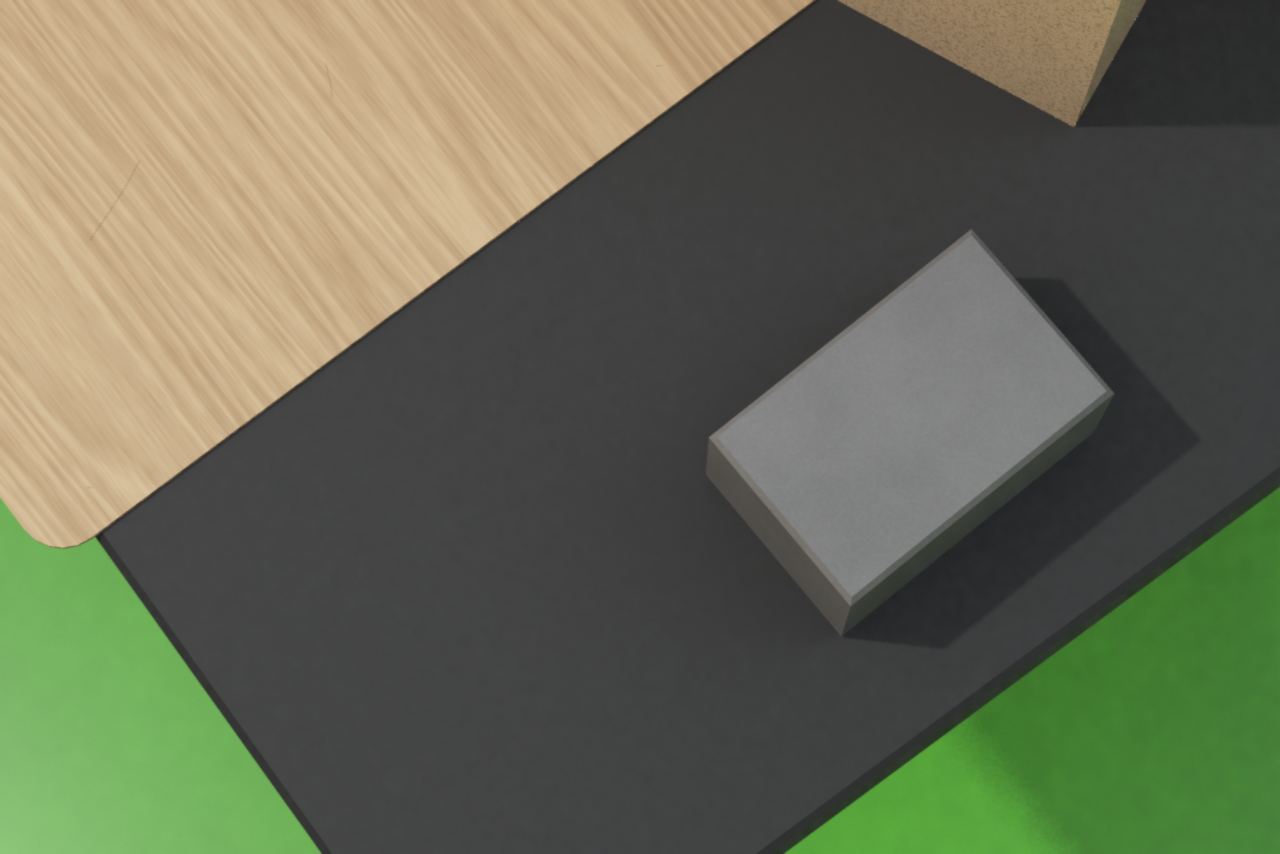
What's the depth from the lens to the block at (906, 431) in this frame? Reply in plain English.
Close to 83.3 centimetres.

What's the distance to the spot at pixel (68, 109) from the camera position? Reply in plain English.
I'd say 89.2 centimetres.

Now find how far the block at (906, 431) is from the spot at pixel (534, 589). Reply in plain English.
Close to 9.9 centimetres.

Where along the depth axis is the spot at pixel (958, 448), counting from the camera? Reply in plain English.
Around 83.2 centimetres.

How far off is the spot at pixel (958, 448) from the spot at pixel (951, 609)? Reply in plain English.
About 5.1 centimetres, straight-line.

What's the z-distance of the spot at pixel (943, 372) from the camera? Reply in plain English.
Around 83.6 centimetres.

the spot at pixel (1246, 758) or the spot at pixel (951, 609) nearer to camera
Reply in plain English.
The spot at pixel (951, 609) is in front.

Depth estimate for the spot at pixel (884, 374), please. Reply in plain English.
The spot at pixel (884, 374) sits about 83.6 centimetres away.

